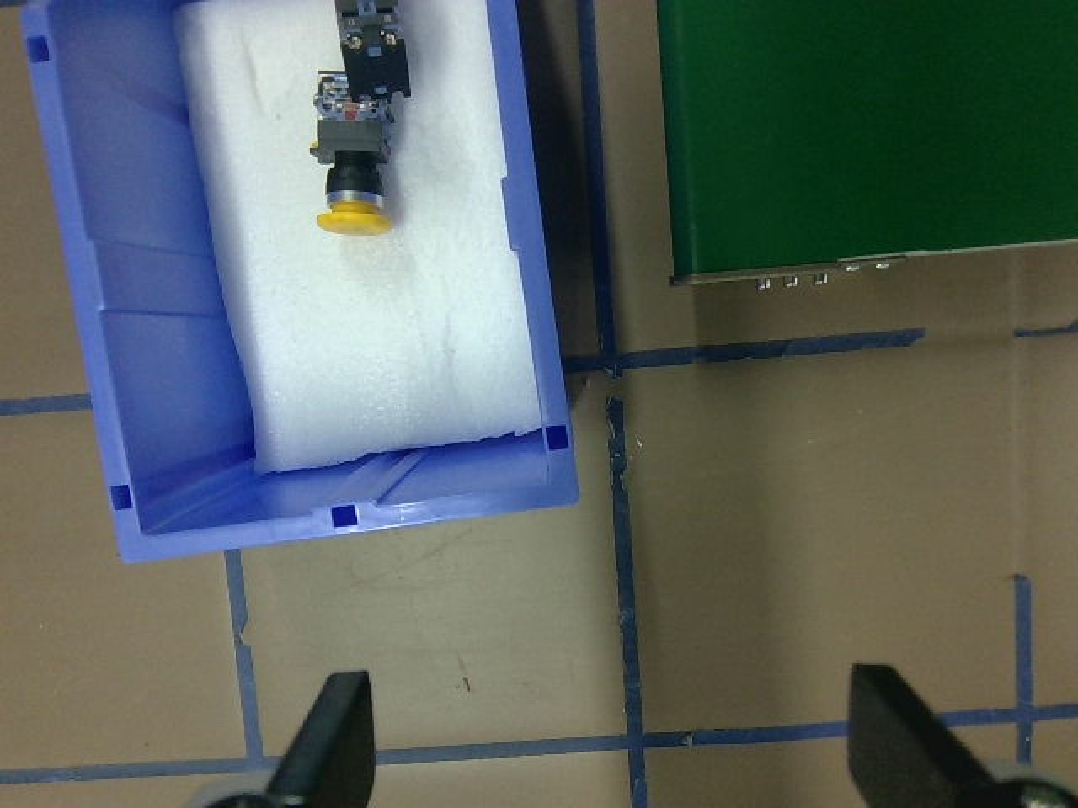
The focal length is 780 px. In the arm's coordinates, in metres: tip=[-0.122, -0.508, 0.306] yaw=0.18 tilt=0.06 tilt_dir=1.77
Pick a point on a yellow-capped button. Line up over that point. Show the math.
Yellow-capped button: pixel (349, 217)
Where the gripper would land: (569, 473)
Error right in the image ~ -0.112 m
Error up in the image ~ 0.143 m
Image right, in the arm's axes = (cos(yaw), sin(yaw)) = (cos(0.18), sin(0.18)) = (0.984, 0.179)
Image up, in the arm's axes = (-sin(yaw), cos(yaw)) = (-0.179, 0.984)
Move = error right * image right + error up * image up = -0.112 * (0.984, 0.179) + 0.143 * (-0.179, 0.984) = (-0.136, 0.121) m
Target = tip + move = (-0.122, -0.508) + (-0.136, 0.121) = (-0.258, -0.387) m
Distance to move = sqrt((-0.136)**2 + 0.121**2) = 0.182 m
Lined up already (within 0.02 m)? 0.182 >= 0.02, so no
